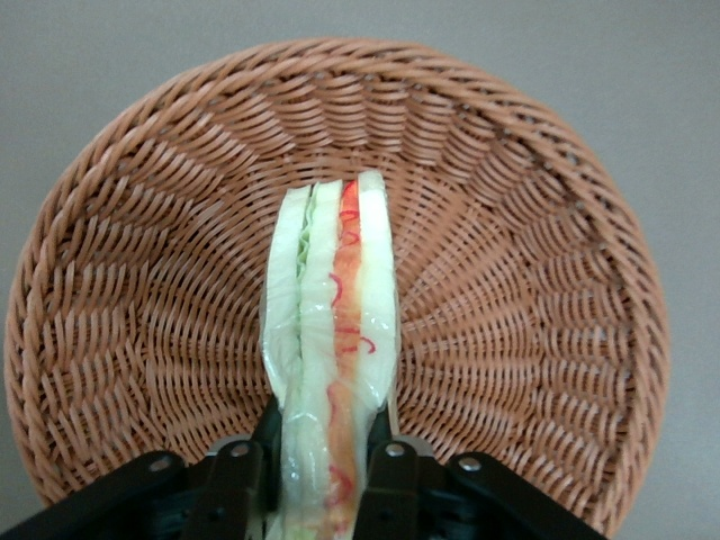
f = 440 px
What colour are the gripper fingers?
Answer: The gripper fingers are black.
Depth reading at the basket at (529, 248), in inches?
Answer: 9
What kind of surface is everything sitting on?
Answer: It's a plain, smooth grey surface.
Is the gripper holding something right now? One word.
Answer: Yes
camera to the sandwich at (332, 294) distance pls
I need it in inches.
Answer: 6
